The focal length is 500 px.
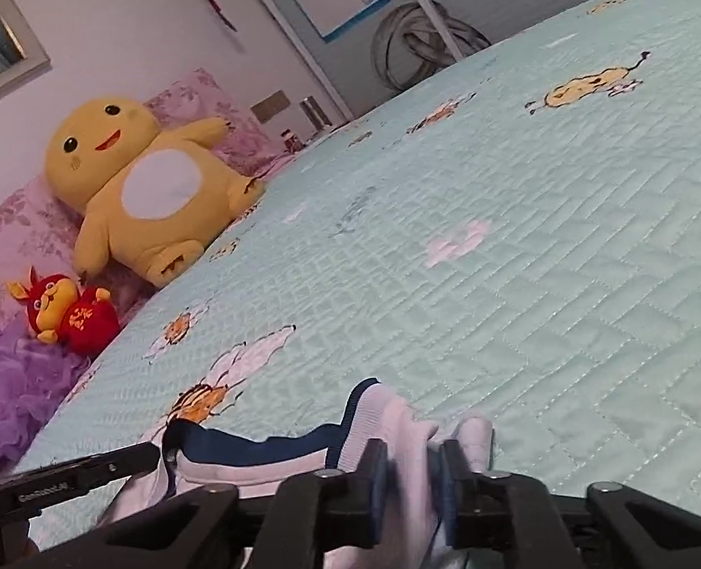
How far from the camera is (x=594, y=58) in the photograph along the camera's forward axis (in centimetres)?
47.7

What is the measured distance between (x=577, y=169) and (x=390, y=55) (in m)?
2.147

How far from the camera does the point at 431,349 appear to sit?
229mm

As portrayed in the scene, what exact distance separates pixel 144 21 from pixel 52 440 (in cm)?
173.9

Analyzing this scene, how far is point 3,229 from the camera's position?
3.783 feet

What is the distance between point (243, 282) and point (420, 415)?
17.97 inches

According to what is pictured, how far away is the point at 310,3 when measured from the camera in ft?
7.136

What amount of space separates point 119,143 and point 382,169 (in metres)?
0.904

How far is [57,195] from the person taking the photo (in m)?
1.218

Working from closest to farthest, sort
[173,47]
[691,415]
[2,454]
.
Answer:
[691,415] < [2,454] < [173,47]

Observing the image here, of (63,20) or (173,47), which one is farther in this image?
(173,47)

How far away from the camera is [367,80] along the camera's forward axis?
7.623ft

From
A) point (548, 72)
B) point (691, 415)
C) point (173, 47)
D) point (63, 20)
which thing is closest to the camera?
point (691, 415)

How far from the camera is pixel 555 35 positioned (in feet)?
2.431

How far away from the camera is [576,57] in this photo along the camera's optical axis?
53.0 cm

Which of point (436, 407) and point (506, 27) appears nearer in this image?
point (436, 407)

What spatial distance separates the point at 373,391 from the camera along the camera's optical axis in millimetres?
183

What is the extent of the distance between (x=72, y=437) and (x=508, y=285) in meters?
0.652

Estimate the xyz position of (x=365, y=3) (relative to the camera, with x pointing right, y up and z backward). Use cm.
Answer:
(2.7, 128.7, -207.1)

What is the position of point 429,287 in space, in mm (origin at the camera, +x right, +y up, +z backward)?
(44, -2, -283)

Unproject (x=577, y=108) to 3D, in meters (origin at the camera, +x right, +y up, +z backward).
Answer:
(0.189, 0.156, -0.388)

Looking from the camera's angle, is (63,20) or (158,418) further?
(63,20)

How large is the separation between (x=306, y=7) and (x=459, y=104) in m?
1.888
